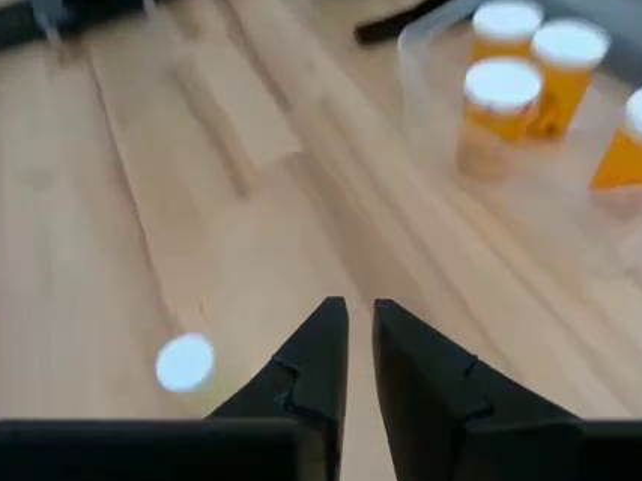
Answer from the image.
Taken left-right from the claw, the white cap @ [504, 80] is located 106 mm to the right.
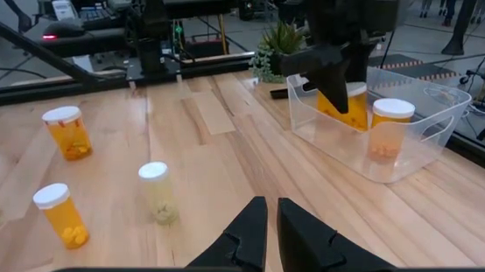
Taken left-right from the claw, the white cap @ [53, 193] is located 182 mm to the left.
